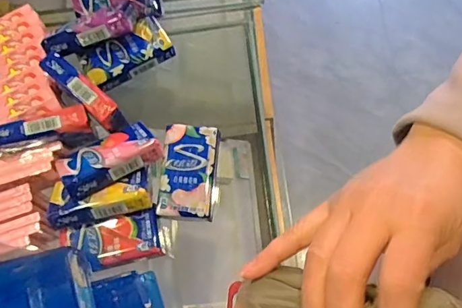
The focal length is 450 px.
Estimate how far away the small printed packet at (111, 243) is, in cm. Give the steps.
Opposite edges: (60, 244), (158, 222)
Actual size: about 9.3 cm
Size in pixels = sqrt((158 - 60)^2 + (244 - 222)^2) = 100 px
Distance from the camera = focal length * actual size / size in pixels = 450 * 9.3 / 100 = 41.9 cm
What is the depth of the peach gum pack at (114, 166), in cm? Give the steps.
Opposite edges: (62, 185), (155, 137)
Actual size: about 10.0 cm
Size in pixels = sqrt((155 - 62)^2 + (185 - 137)^2) = 105 px
Distance from the camera = focal length * actual size / size in pixels = 450 * 10.0 / 105 = 42.9 cm
